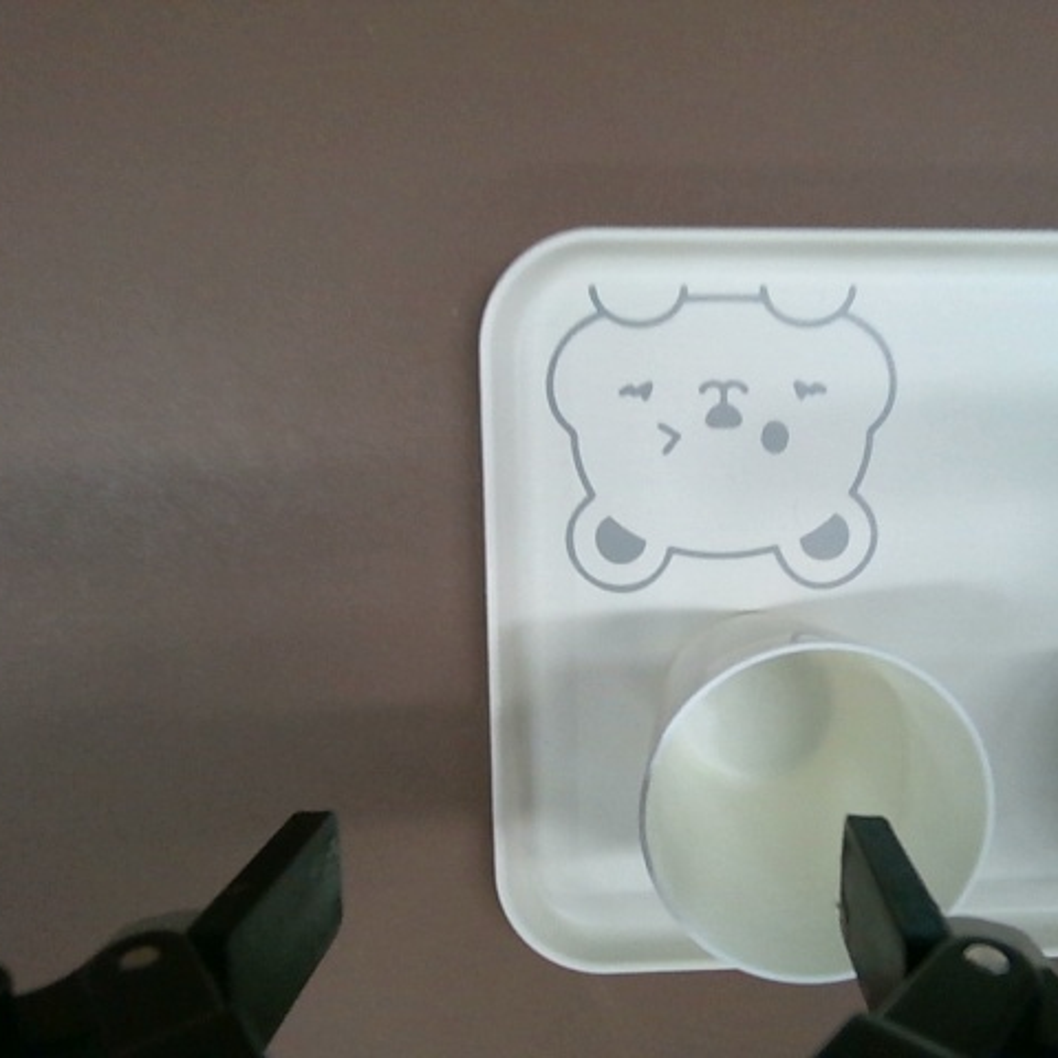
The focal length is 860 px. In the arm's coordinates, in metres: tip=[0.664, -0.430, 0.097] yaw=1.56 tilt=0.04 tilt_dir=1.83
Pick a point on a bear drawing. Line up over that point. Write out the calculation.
Bear drawing: at (717, 435)
Spot straight below the gripper: (597, 717)
Error right in the image ≈ 0.037 m
Error up in the image ≈ 0.085 m
Image right, in the arm's axes = (cos(yaw), sin(yaw)) = (cos(1.56), sin(1.56)) = (0.011, 1.000)
Image up, in the arm's axes = (-sin(yaw), cos(yaw)) = (-1.000, 0.011)
Move = error right × image right + error up × image up = 0.037 × (0.011, 1.000) + 0.085 × (-1.000, 0.011) = (-0.085, 0.038) m
Goal = tip + move = (0.664, -0.430) + (-0.085, 0.038) = (0.579, -0.392) m
Length of the move = √((-0.085)² + 0.038²) = 0.093 m
Already lined up (within 0.02 m)? 0.093 ≥ 0.02, so no
